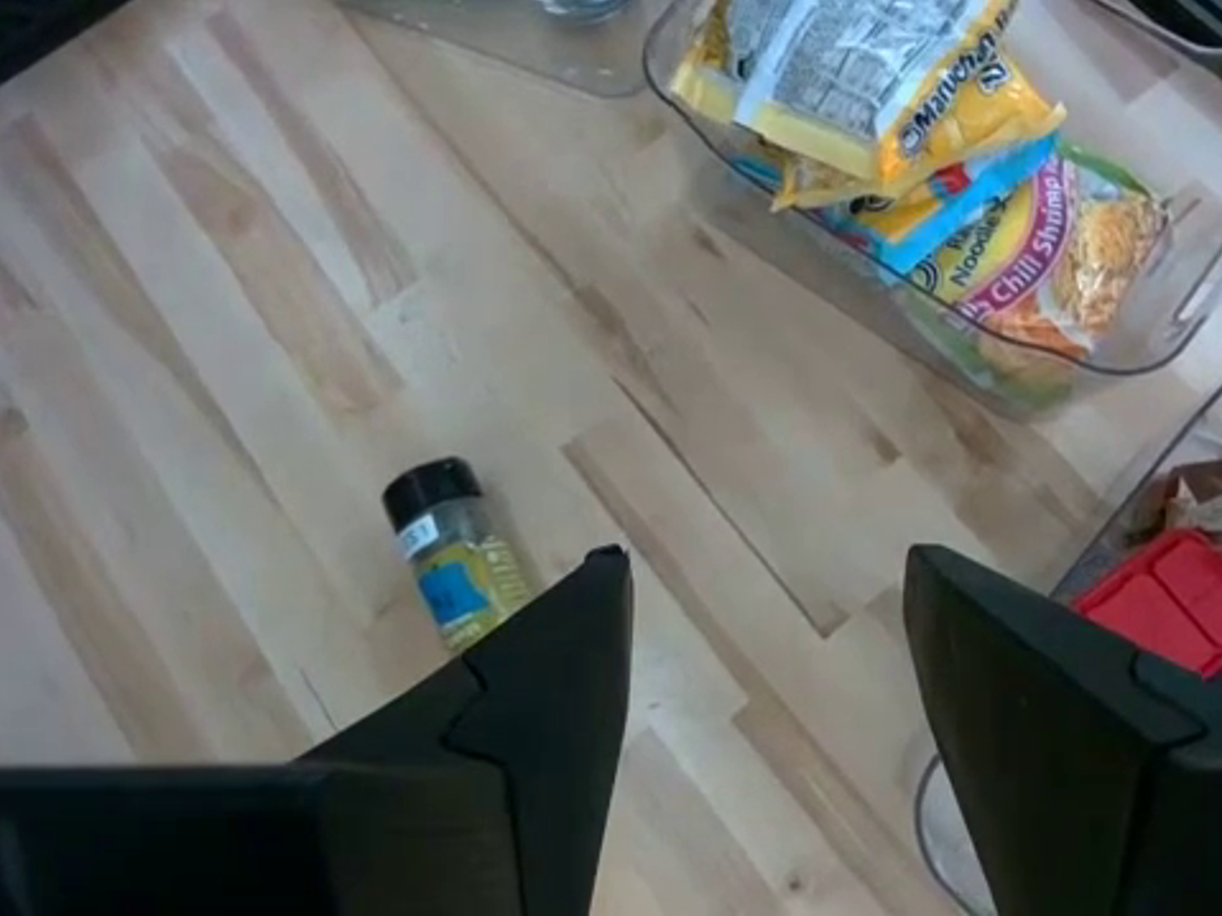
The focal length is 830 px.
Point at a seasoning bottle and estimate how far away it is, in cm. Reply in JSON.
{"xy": [470, 580], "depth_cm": 36.5}
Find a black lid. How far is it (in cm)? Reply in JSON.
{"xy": [442, 480], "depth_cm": 38.0}
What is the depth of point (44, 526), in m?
0.432
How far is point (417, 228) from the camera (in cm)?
46.0
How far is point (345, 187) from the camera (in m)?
0.471
